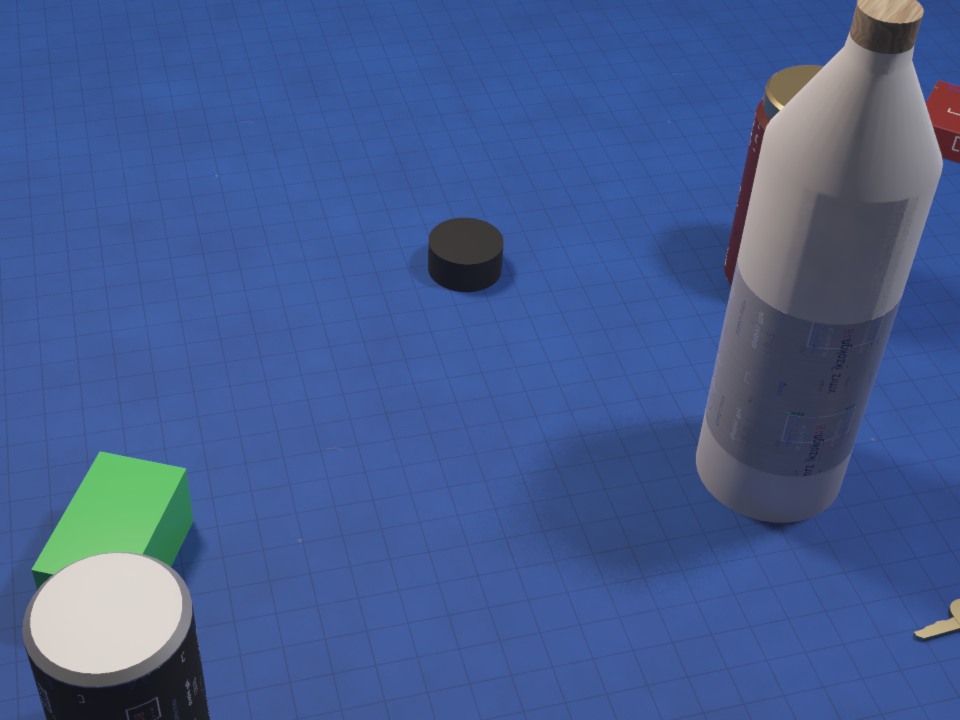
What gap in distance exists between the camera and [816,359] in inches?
29.36

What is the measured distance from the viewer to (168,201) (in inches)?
40.74

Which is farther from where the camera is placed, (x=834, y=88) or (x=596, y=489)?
(x=596, y=489)

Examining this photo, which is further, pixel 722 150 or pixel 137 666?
pixel 722 150

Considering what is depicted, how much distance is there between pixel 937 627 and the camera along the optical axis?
780 mm

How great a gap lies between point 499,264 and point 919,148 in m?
0.358

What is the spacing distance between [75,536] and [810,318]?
15.67 inches

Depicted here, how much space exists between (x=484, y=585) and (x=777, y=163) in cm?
28.0

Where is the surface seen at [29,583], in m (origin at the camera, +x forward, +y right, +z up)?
(0.779, -0.246, -0.122)

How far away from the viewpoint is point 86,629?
2.056 feet

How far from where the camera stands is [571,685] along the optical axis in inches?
29.38

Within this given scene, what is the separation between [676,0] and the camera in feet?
4.210

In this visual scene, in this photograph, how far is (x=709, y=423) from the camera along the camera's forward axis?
32.70 inches

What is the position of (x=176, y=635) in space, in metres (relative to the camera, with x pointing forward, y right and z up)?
(0.628, -0.134, -0.121)

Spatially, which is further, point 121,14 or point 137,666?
point 121,14

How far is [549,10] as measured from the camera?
4.135 ft

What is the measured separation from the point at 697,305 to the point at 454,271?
0.550ft
